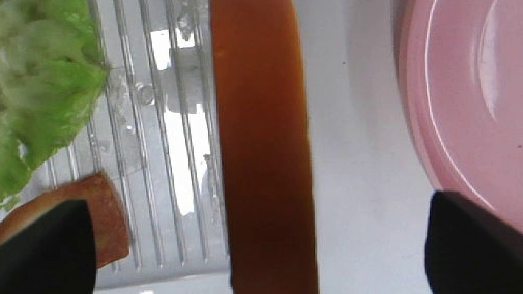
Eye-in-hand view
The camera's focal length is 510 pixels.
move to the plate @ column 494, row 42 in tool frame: right by 11.0 cm; up by 1.3 cm; forward by 12.4 cm
